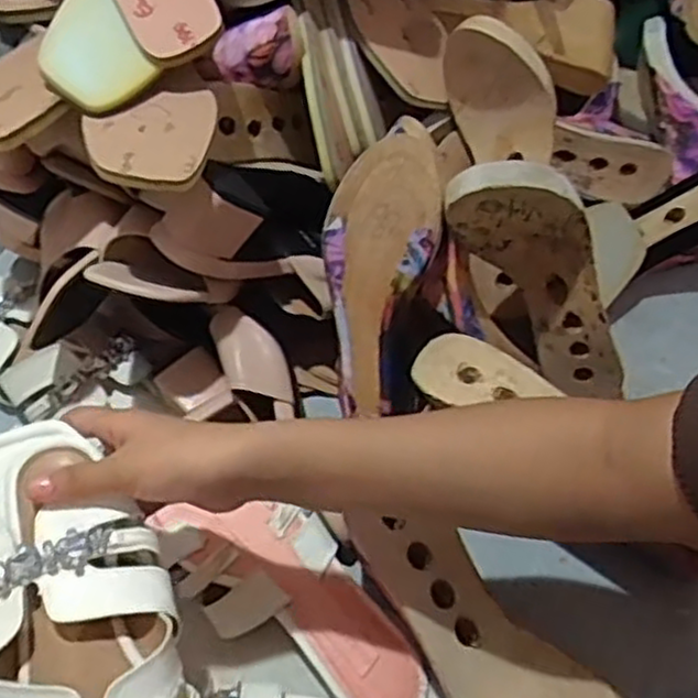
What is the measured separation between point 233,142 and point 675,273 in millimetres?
413

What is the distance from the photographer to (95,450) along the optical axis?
451 mm

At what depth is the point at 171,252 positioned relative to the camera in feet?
1.75

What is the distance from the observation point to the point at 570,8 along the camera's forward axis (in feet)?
2.29

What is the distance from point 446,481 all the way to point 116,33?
0.36 m

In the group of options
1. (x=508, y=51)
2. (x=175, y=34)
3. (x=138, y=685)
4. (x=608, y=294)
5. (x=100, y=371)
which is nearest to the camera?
(x=138, y=685)

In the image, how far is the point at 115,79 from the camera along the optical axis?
19.75 inches

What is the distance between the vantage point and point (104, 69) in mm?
503

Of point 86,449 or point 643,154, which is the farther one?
point 643,154

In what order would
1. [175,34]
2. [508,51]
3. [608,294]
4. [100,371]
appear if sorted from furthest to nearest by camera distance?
[608,294], [100,371], [508,51], [175,34]

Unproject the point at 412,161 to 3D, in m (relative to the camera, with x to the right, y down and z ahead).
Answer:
(0.044, -0.130, 0.538)

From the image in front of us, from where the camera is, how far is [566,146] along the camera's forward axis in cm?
66.0

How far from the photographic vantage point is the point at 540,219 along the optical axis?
54.8 cm

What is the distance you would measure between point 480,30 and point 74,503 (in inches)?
16.44

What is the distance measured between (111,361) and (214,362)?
94mm

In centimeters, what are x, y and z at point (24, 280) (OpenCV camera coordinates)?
(-29.3, -6.3, 70.7)

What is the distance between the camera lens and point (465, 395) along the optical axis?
550 mm

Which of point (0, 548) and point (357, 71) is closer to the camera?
point (0, 548)

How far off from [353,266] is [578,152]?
0.821 feet

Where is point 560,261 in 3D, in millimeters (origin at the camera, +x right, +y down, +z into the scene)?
(157, -65, 581)

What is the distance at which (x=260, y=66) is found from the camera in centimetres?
58.1

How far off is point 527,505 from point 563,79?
452mm
